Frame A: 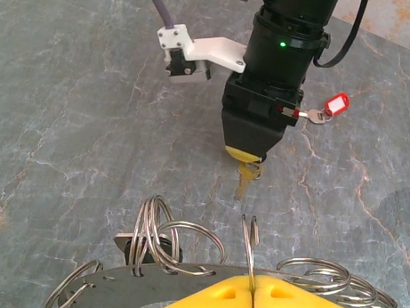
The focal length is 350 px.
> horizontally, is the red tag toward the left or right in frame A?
right
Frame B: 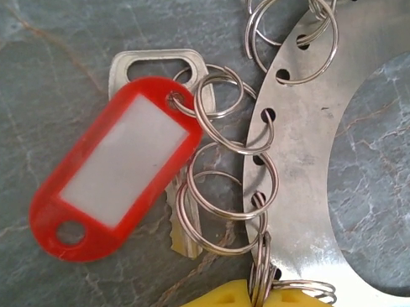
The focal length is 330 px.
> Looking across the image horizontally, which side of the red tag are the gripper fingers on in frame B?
right
